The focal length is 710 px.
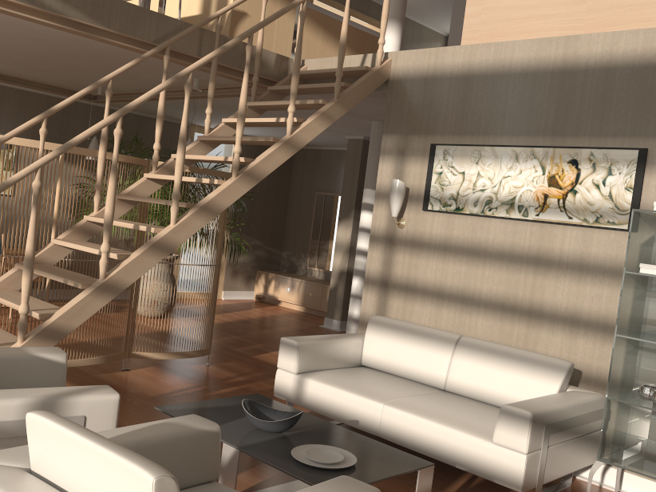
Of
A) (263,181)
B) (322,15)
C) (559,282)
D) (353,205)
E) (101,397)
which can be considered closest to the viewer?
(101,397)

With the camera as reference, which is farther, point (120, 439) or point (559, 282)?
point (559, 282)

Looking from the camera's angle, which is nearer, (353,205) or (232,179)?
(232,179)

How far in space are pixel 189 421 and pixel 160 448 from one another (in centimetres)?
22

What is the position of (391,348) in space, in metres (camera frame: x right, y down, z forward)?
(0.42, 0.68, 4.69)

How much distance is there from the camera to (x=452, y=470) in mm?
4112

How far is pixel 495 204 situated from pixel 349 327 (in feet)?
9.55

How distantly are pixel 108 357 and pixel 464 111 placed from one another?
316cm

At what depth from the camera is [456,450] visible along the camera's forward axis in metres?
3.59

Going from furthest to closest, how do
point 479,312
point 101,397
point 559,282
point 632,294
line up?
point 479,312, point 559,282, point 632,294, point 101,397

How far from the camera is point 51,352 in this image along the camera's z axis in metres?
3.35

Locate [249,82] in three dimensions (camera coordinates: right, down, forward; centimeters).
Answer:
(-65, -135, 587)

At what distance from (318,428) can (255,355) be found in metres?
3.14

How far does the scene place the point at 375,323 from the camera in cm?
486

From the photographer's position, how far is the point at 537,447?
11.2ft

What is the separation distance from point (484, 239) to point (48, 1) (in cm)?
326

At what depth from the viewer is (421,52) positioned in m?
5.27

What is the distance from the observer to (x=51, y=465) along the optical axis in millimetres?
1912

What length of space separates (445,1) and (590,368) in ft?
28.6

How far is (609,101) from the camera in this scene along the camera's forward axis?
168 inches

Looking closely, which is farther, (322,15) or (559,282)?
(322,15)

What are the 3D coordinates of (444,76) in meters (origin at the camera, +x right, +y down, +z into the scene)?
(0.84, -1.23, 5.12)

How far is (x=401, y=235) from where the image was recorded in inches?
209
